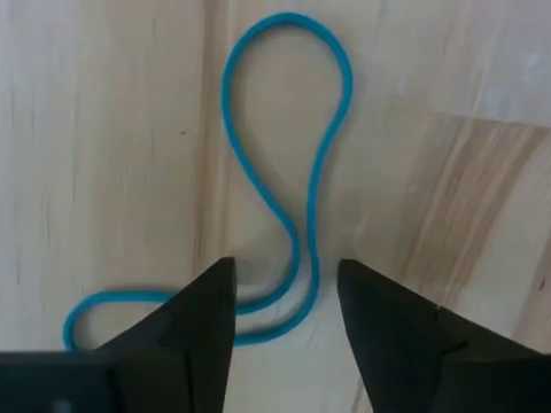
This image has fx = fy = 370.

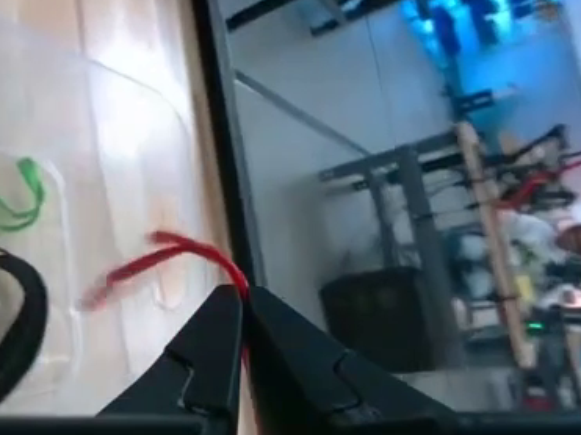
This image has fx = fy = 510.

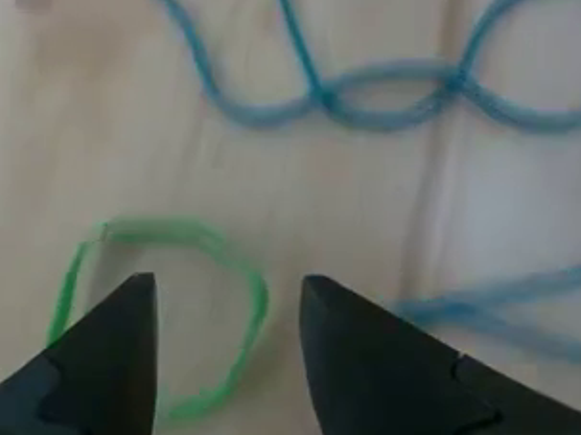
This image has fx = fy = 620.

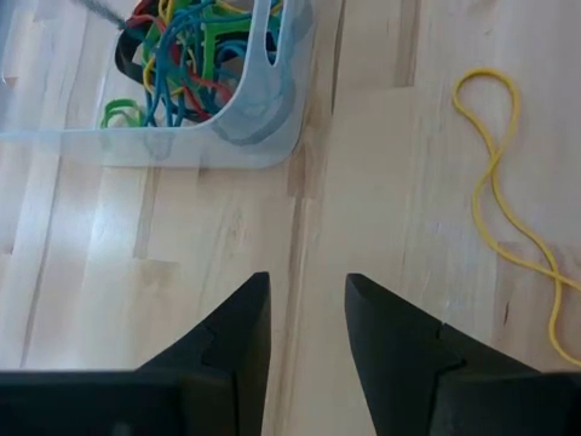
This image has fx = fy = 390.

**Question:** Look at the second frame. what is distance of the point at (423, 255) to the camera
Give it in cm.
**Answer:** 274.3

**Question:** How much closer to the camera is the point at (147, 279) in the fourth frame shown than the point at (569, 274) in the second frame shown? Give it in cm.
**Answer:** 295.3

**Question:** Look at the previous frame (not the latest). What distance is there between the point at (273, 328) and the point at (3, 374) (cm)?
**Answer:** 7.3

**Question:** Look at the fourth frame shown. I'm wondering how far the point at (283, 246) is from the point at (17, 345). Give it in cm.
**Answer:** 23.4

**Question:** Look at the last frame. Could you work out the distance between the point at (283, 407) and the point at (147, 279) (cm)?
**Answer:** 12.1

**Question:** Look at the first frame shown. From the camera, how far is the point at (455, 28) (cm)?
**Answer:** 9.1

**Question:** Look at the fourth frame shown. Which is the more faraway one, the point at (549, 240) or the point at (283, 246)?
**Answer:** point at (283, 246)

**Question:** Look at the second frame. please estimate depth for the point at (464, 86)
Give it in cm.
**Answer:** 436.0

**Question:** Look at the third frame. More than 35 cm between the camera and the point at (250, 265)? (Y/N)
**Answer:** N

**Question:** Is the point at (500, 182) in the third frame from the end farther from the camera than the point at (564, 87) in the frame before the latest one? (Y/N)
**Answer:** Y

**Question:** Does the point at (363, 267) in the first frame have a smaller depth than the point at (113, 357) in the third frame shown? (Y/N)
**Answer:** N

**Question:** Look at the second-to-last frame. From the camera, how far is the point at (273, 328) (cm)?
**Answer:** 15.5

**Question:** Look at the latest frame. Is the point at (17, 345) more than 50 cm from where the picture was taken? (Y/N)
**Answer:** N

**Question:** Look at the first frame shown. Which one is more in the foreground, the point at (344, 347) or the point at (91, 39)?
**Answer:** point at (91, 39)

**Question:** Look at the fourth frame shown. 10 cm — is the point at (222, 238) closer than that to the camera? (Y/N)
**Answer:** N

